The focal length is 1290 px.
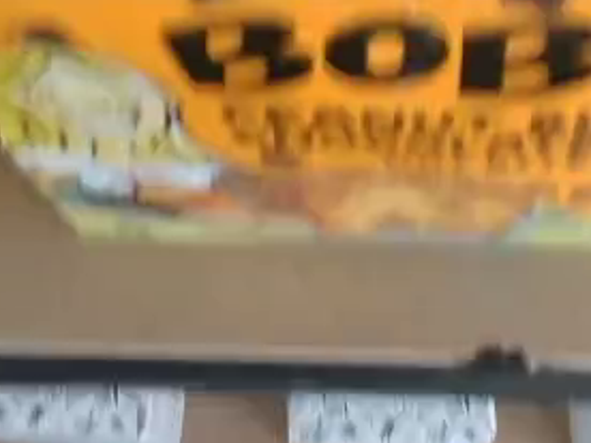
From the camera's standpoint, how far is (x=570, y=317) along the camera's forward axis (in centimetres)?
30.5

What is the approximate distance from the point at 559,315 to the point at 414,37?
140mm

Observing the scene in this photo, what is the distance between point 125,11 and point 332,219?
113 mm

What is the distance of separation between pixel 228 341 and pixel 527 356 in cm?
7.2

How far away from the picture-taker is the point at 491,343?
306 mm

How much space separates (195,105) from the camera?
213 millimetres

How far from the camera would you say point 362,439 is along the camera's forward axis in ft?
2.568

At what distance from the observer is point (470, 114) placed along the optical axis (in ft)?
0.696

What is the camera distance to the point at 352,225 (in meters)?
0.287

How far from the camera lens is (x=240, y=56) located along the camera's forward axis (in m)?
0.191

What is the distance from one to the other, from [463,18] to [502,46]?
0.011 m

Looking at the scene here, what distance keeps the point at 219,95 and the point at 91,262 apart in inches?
4.58

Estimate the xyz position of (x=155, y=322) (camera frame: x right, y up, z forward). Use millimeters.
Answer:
(-34, -24, 310)

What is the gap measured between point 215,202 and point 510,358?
87 millimetres

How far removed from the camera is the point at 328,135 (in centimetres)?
22.5

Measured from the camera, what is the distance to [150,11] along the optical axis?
0.177m

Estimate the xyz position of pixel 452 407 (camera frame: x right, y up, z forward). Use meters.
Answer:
(0.096, -0.113, 0.781)

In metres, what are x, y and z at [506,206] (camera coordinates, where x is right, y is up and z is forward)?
(0.044, 0.003, 0.266)
